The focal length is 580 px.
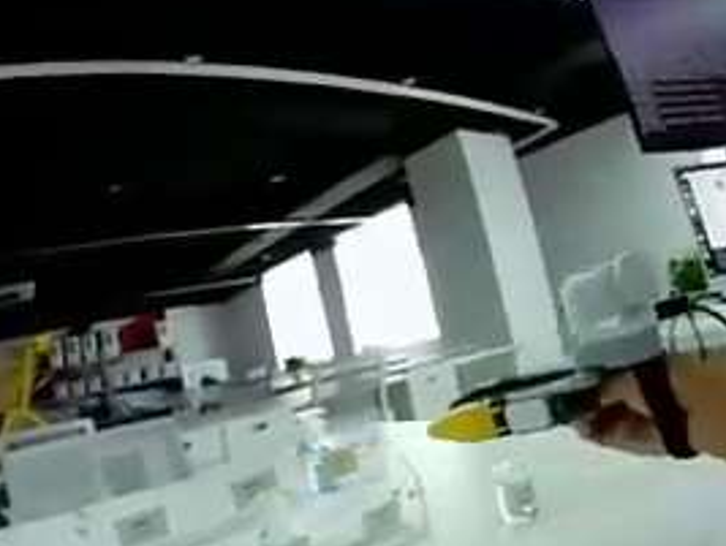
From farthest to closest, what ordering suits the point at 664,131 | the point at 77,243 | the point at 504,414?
1. the point at 77,243
2. the point at 664,131
3. the point at 504,414

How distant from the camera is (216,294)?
5813mm

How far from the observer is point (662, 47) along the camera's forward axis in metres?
0.879

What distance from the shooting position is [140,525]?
43.0 cm

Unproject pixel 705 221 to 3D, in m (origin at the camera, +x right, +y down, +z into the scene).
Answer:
(0.631, -0.118, 0.926)

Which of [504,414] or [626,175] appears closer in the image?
[504,414]

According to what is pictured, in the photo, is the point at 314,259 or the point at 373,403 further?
the point at 314,259

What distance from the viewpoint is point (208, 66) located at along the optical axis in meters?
3.010

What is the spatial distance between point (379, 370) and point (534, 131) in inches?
134.03

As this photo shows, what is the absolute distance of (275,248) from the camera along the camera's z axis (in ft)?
19.726

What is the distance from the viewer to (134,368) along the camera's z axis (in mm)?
5291

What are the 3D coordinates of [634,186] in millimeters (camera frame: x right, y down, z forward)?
(2501, -873, 4863)

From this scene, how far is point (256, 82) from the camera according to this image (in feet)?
11.929

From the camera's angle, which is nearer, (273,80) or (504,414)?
(504,414)

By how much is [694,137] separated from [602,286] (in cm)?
68.8

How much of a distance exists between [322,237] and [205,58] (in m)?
3.123

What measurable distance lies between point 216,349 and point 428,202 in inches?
100.78

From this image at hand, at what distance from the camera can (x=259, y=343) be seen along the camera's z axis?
19.009 feet

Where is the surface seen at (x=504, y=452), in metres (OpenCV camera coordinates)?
(0.227, 0.276, 0.857)

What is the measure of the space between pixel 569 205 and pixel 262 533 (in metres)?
5.483

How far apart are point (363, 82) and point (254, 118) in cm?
86.0

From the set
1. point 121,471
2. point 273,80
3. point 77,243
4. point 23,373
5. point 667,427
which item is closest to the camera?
point 667,427

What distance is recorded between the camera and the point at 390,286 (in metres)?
5.718
